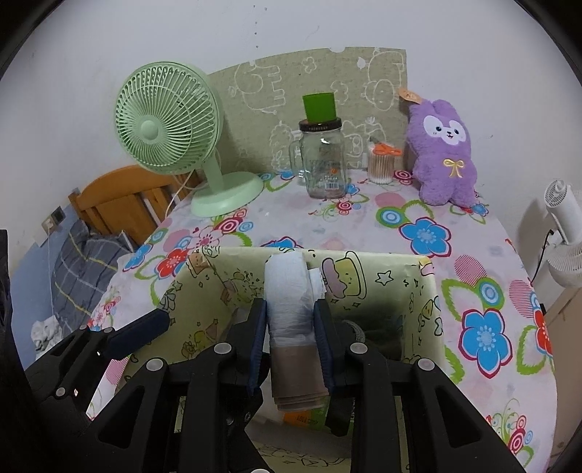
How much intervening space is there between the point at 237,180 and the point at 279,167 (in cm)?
11.4

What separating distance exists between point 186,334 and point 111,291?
11.49 inches

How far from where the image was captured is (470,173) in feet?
0.934

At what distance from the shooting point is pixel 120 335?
0.342 feet

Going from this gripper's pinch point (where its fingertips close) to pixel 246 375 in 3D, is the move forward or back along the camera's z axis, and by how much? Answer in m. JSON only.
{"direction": "back", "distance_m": 0.060}

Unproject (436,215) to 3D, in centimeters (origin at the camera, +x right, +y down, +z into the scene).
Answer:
(24.7, -5.7, 31.4)

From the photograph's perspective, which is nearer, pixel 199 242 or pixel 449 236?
pixel 449 236

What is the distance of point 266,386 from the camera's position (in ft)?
0.565

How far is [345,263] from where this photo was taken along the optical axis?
6.17 inches

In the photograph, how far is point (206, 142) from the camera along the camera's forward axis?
31.5cm

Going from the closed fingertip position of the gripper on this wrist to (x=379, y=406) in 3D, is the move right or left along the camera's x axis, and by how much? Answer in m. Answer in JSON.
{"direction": "right", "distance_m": 0.025}

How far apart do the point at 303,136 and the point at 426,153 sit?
0.220m

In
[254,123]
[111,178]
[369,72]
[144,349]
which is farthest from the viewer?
[111,178]

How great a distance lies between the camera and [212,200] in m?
0.436

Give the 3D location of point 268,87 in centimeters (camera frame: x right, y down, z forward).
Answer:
(-4.4, -35.0, 39.4)

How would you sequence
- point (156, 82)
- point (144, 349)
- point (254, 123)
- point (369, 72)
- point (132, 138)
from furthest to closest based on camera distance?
point (254, 123), point (369, 72), point (132, 138), point (156, 82), point (144, 349)

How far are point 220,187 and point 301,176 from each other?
0.595 feet

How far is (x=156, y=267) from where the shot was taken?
1.129 ft

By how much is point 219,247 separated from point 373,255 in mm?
123

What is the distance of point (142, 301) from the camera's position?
29.0 cm

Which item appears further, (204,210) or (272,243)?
(204,210)

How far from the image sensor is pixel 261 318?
0.338 feet

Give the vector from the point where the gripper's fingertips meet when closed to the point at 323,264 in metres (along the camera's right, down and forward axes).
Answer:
(0.024, -0.025, 0.033)

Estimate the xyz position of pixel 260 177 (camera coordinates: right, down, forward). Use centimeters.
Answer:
(-6.9, -17.4, 52.0)

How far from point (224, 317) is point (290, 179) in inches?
14.09

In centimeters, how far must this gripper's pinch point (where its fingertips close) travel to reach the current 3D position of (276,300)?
1.2

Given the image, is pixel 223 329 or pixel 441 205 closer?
pixel 223 329
